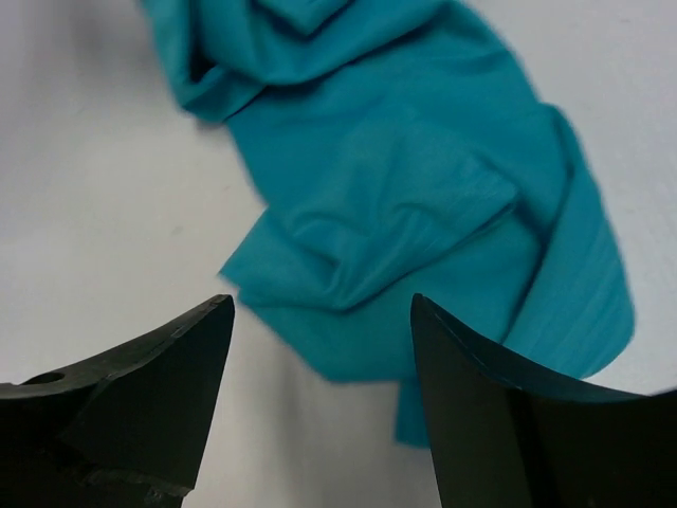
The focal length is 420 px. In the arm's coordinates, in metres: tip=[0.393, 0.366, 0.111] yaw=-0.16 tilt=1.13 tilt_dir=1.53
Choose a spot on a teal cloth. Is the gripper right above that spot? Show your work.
Teal cloth: at (409, 163)
Going straight down, the gripper lands at: (362, 323)
Gap right in the picture ≈ 0.030 m
Gap up in the picture ≈ 0.079 m
Picture right, in the arm's axes = (cos(yaw), sin(yaw)) = (cos(-0.16), sin(-0.16)) = (0.987, -0.159)
Picture up, in the arm's axes = (-sin(yaw), cos(yaw)) = (0.159, 0.987)
Move = gap right × picture right + gap up × picture up = 0.030 × (0.987, -0.159) + 0.079 × (0.159, 0.987) = (0.042, 0.073) m
Target = tip + move = (0.393, 0.366) + (0.042, 0.073) = (0.435, 0.439) m
Distance to move = √(0.042² + 0.073²) = 0.084 m
Lined up (within 0.02 m)? 0.084 ≥ 0.02, so no
